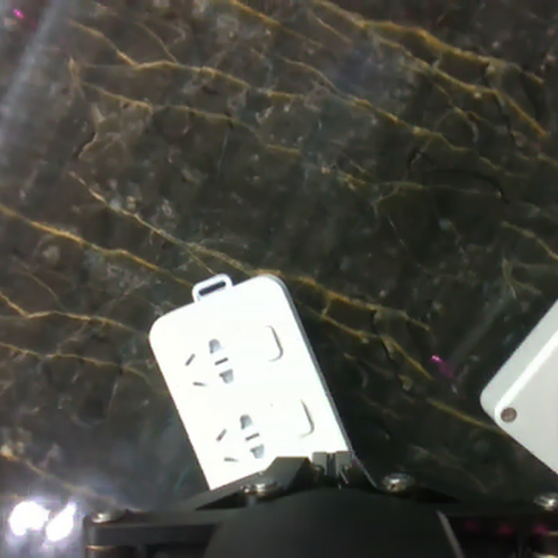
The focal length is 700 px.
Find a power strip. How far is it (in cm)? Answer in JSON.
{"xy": [244, 394], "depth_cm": 35.6}
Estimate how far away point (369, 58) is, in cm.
37.9
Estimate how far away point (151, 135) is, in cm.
37.9
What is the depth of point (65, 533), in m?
0.387
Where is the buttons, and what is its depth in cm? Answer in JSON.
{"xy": [307, 417], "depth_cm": 35.8}
